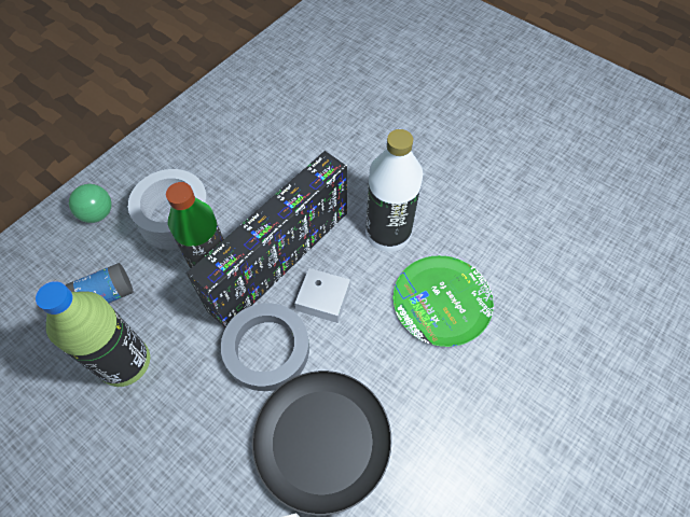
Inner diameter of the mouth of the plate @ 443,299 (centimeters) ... 13
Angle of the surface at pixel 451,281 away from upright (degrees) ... 90
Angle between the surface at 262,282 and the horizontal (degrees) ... 90
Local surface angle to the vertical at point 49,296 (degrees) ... 90
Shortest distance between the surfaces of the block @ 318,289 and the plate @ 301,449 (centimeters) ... 7
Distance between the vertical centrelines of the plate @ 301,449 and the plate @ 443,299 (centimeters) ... 24
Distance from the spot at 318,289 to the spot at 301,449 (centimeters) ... 20
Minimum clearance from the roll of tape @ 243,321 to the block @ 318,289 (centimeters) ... 1
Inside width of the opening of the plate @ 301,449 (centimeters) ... 16
